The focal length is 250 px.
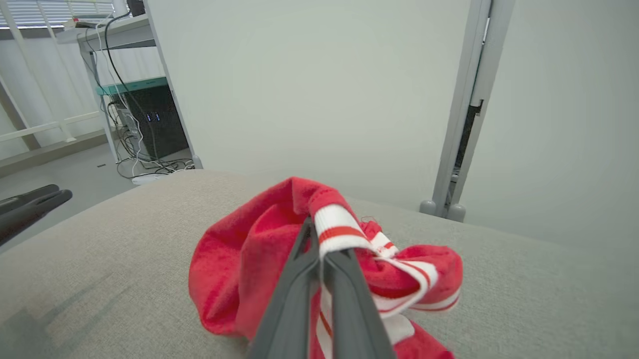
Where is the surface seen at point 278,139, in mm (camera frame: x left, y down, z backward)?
(134, -200, -825)

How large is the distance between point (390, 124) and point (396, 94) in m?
0.071

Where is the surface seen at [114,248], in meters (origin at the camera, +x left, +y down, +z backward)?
(0.305, 0.072, -0.360)

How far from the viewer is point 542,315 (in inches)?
9.24

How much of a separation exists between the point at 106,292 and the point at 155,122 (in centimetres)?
180.5

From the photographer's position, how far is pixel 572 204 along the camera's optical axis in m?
0.517

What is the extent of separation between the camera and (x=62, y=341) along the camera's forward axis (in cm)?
24.3

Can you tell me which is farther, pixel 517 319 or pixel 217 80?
pixel 217 80

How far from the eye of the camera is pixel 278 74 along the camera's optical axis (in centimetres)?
71.0

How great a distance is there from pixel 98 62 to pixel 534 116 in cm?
212.4

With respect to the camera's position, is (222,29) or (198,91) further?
(198,91)

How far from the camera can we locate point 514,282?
273 mm

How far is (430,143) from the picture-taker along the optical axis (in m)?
0.603

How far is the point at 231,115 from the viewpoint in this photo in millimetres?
875

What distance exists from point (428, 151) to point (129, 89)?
1.775m

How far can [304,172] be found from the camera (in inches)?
33.08

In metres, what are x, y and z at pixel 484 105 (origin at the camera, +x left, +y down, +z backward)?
(-0.354, -0.202, -0.517)

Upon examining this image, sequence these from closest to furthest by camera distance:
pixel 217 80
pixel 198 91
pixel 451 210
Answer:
pixel 451 210 < pixel 217 80 < pixel 198 91

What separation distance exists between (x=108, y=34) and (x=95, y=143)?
1624 millimetres

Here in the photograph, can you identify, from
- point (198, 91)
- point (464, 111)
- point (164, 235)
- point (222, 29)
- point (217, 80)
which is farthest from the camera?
point (198, 91)

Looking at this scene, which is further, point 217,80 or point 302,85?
point 217,80

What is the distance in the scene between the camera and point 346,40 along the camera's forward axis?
1.904 ft

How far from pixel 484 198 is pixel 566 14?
0.384 m
